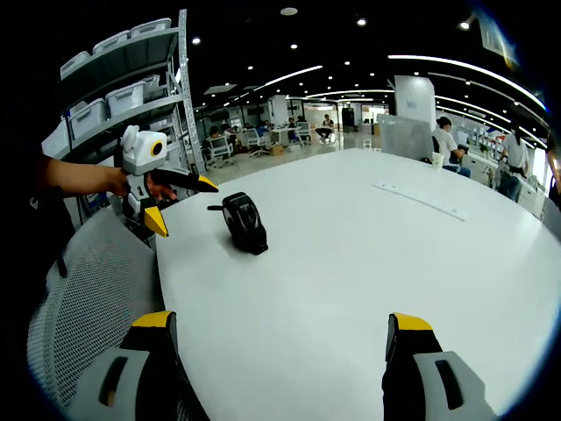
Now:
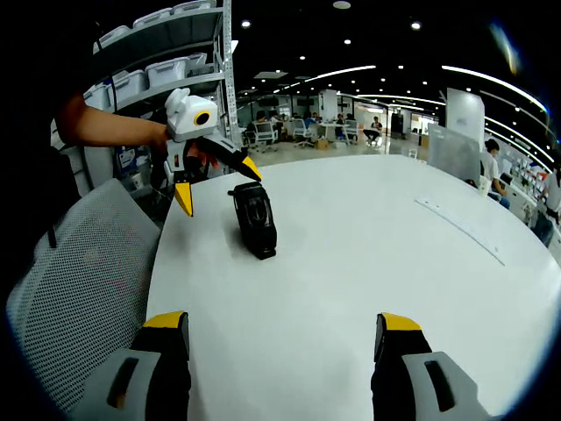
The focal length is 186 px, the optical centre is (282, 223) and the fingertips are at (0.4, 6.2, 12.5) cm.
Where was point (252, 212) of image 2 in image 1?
[245, 217]
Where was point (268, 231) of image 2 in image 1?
[259, 231]
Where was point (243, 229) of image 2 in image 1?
[234, 234]
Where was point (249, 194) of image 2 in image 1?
[238, 202]
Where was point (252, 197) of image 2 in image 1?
[242, 204]
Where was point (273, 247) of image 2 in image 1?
[265, 243]
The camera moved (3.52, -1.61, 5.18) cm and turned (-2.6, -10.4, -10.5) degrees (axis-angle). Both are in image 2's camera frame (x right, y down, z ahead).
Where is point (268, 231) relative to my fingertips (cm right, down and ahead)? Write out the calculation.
In image 1: (259, 231)
Lens distortion: small
With the camera's turn undone = (259, 231) rotated by (2.6, 10.4, 10.5) degrees = (292, 221)
Shift in x = 292 - 268 = 24 px
Pixels from centre = 292 - 282 = 10 px
Depth = (focal length * move right - pixels from centre * move ahead) / shift = (186 * 3.52 - 10 * 5.18) / 24 = (654.72 - 51.8) / 24 = 602.92 / 24 = 25.1 cm
Right of the camera = (x - centre x) * depth / focal length = (268 - 282) * 25.1 / 186 = -1.9 cm
Down from the camera = (y - centre y) * depth / focal length = (231 - 223) * 25.1 / 186 = 1.1 cm
Offset = (right, down, depth) - fingertips = (-1.9, 1.1, 25.1) - (0.4, 6.2, 12.5) = (-2.3, -5.1, 12.6) cm
Is that point where the fingertips would close? no
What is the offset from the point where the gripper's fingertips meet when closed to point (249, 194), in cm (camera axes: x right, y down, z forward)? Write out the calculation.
In image 1: (238, 202)
Lens distortion: small
With the camera's turn undone = (238, 202) rotated by (2.6, 10.4, 10.5) degrees = (277, 190)
Shift in x = 277 - 249 = 28 px
Pixels from centre = 277 - 282 = -5 px
Depth = (focal length * move right - pixels from centre * move ahead) / shift = (186 * 3.52 - (-5) * 5.18) / 28 = (654.72 - (-25.9)) / 28 = 680.62 / 28 = 24.3 cm
Right of the camera: about -4.5 cm
Down from the camera: about -3.9 cm
Offset = (right, down, depth) - fingertips = (-4.5, -3.9, 24.3) - (0.4, 6.2, 12.5) = (-4.9, -10.1, 11.8) cm
Is that point where the fingertips would close? no
